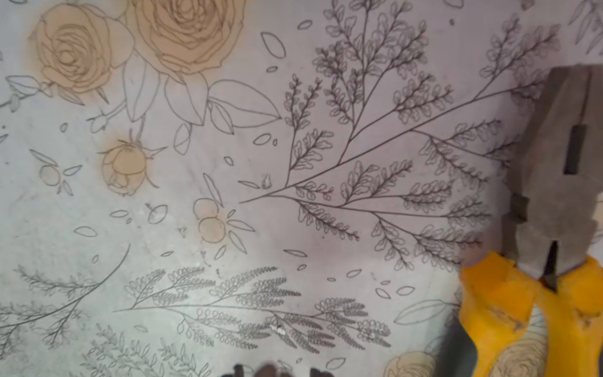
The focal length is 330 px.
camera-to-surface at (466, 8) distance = 11.3 cm
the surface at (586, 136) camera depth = 10.9 cm
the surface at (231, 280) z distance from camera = 13.2 cm
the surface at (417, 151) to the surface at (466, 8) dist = 4.3 cm
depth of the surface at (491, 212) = 13.2 cm
